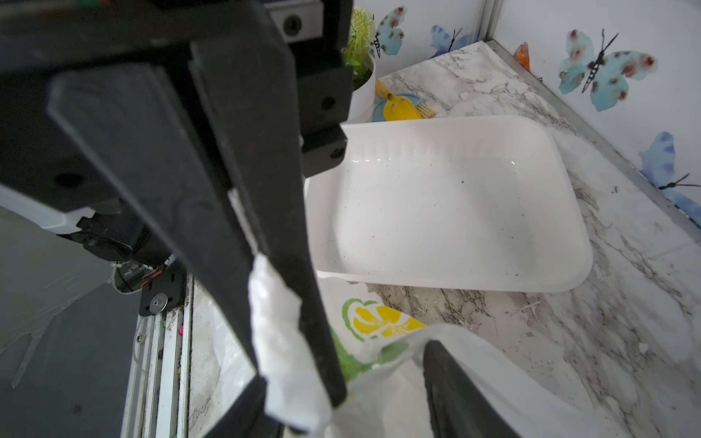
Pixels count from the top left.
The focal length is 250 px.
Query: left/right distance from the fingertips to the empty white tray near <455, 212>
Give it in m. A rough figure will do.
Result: 0.16m to the right.
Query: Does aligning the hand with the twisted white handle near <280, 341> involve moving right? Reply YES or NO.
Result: NO.
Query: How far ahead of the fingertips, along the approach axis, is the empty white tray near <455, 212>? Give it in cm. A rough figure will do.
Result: 29cm.
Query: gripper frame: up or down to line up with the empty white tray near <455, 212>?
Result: Down.
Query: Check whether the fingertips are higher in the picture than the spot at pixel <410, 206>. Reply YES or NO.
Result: NO.
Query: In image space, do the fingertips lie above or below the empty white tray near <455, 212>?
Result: Below.
